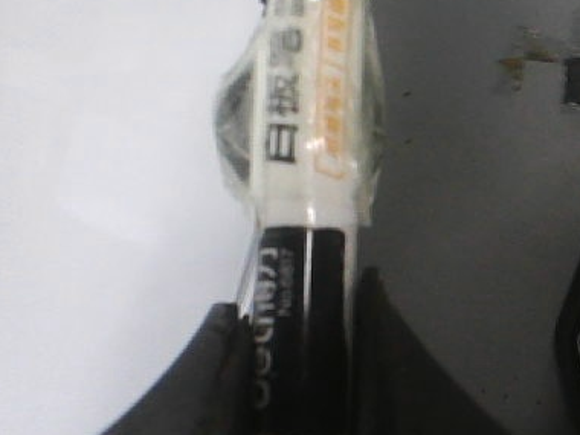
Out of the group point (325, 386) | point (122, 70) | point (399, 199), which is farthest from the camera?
point (399, 199)

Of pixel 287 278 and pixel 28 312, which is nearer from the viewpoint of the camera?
pixel 287 278

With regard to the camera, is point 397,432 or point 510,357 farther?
point 510,357

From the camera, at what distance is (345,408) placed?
111 mm

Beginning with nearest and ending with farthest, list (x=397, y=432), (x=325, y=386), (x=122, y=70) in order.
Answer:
(x=397, y=432), (x=325, y=386), (x=122, y=70)

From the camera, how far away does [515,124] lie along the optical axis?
101.9 cm

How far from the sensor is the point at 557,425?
1.03 m

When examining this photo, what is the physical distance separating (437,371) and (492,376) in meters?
1.01

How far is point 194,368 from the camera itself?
3.91 inches

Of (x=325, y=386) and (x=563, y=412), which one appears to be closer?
(x=325, y=386)

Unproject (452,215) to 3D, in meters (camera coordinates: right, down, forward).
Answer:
(0.230, -0.002, 1.053)

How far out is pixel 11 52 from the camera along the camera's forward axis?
31.6cm

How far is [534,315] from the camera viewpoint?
1.03m

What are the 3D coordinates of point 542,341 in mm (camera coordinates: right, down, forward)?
(345, 169, 1028)

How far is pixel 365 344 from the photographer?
0.11 m

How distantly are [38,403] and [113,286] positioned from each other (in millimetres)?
65

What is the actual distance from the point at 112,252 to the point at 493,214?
2.518 feet

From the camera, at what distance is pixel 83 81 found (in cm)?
33.4

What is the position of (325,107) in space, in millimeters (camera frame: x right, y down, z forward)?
(5, -17, 112)

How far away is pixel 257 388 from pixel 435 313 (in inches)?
38.94

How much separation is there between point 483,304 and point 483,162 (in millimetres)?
199

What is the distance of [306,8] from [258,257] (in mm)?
39

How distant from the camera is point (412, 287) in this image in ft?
3.54
